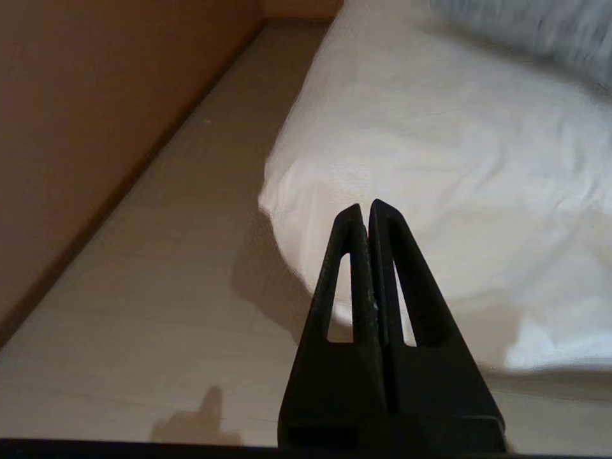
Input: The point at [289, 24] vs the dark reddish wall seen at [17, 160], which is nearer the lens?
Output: the dark reddish wall seen at [17, 160]
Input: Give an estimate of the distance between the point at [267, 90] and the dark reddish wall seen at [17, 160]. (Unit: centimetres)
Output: about 93.6 cm
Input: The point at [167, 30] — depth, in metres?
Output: about 1.520 m
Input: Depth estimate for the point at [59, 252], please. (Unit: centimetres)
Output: about 113.6 cm
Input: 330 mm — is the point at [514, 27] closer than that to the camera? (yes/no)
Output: no
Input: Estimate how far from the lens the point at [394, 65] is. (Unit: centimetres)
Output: about 60.2 cm
